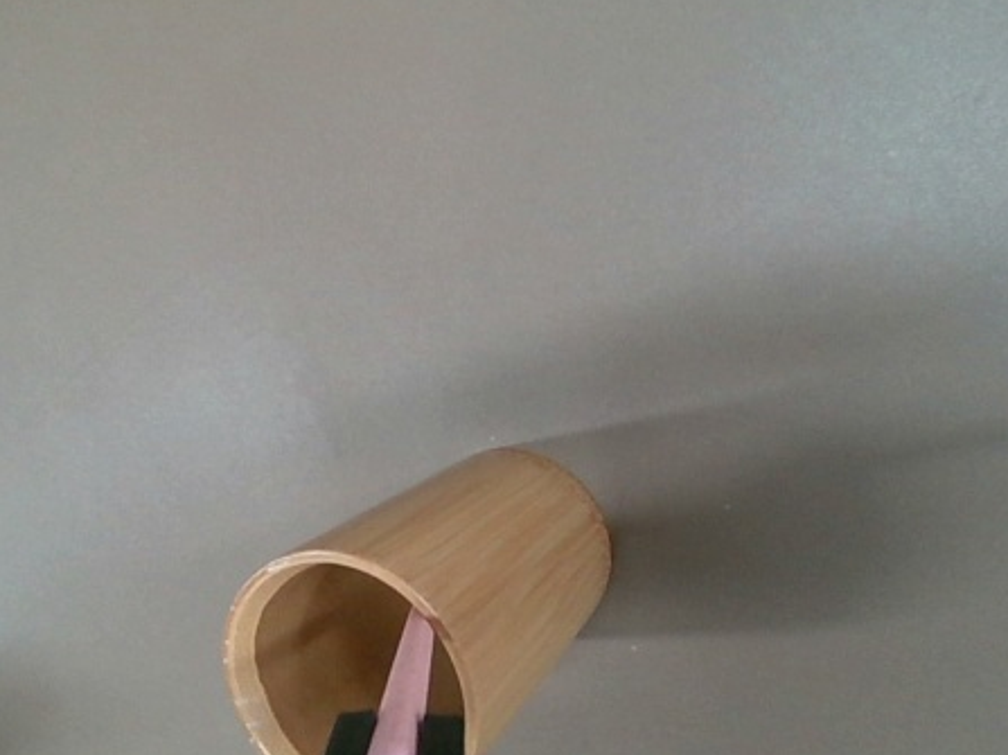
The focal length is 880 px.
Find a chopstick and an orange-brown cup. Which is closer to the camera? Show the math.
Chopstick: at (411, 690), depth ≈ 17.4 cm
Orange-brown cup: at (454, 578), depth ≈ 24.4 cm
Depths: 17.4 < 24.4
Closer: chopstick
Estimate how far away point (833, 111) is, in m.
0.275
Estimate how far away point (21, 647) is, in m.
0.509
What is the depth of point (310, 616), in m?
0.288
